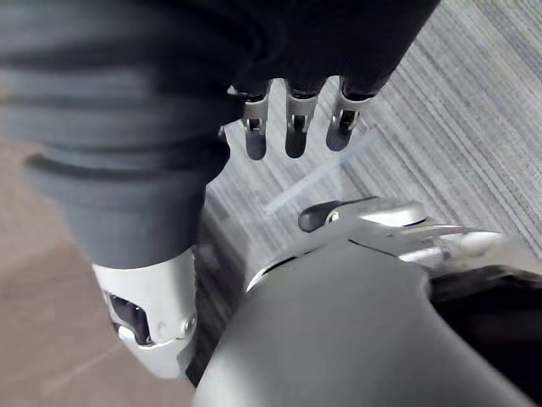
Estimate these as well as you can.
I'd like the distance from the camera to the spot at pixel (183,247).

0.071 meters

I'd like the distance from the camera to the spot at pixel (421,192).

0.525 meters

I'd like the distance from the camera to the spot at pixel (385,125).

0.538 meters

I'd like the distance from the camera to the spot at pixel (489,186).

0.500 meters

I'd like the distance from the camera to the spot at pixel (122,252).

0.063 meters

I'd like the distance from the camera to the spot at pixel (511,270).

0.079 meters

